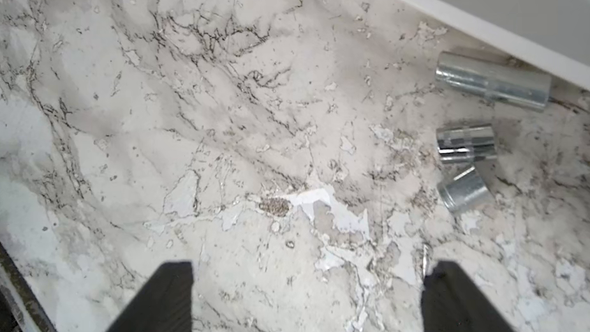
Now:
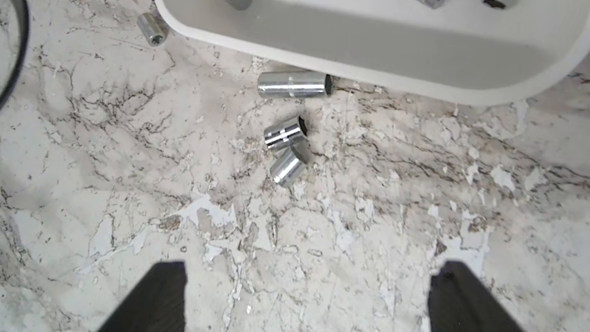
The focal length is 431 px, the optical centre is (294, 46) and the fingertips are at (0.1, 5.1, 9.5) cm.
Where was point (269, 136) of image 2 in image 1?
[448, 143]
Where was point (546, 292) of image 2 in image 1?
out of view
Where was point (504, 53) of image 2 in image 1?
out of view
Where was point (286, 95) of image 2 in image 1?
[475, 91]
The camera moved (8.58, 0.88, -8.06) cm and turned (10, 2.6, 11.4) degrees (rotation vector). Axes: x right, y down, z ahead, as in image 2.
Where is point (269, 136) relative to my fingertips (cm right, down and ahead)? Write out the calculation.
Same point in image 1: (448, 143)
Lens distortion: small
Corrected for the turn = (448, 143) rotated by (-10, -2.6, -11.4) degrees = (458, 191)
Disparity in x = 458 − 269 = 189 px
Pixels from centre = 458 − 294 = 164 px
Depth = (focal length × move right − pixels from centre × move ahead) / disparity = (431 × 8.58 − 164 × (-8.06)) / 189 = (3697.98 − (-1321.84)) / 189 = 5019.82 / 189 = 26.6 cm
Right of the camera ≈ -1.5 cm
Down from the camera ≈ 5.2 cm
Offset = (right, down, depth) − fingertips = (-1.5, 5.2, 26.6) − (0.1, 5.1, 9.5) = (-1.6, 0.1, 17.1) cm
Would the fingertips close on that exact spot? no
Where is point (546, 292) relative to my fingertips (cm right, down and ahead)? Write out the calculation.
Same point in image 1: out of view, so can't triangulate
Estimated depth ≈ 20.7 cm
Right of the camera ≈ 12.1 cm
Down from the camera ≈ 11.1 cm
Offset = (right, down, depth) − fingertips = (12.1, 11.1, 20.7) − (0.1, 5.1, 9.5) = (12.0, 6.0, 11.2) cm
Would the fingertips close on that exact spot? no
